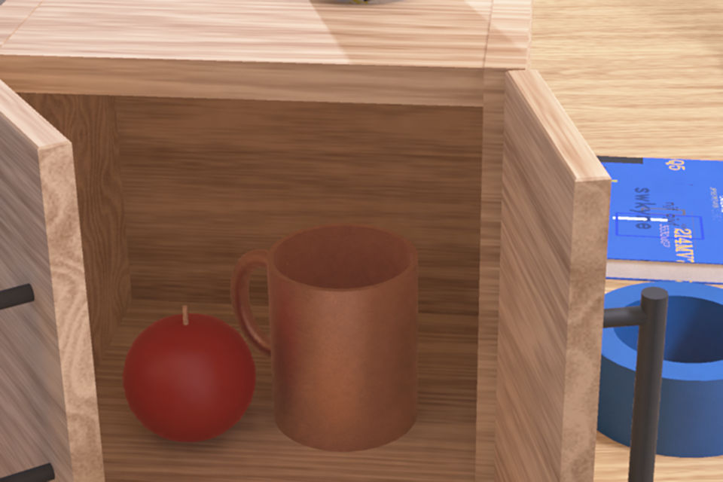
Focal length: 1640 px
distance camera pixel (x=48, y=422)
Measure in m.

0.72 meters.

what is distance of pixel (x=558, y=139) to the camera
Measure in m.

0.64 meters.

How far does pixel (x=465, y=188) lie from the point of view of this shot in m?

0.94 meters.

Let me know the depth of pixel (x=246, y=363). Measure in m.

0.85 meters.

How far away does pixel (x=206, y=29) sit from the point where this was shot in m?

0.76 meters.

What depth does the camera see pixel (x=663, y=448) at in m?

0.87 meters.

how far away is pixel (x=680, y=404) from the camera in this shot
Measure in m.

0.86 meters.

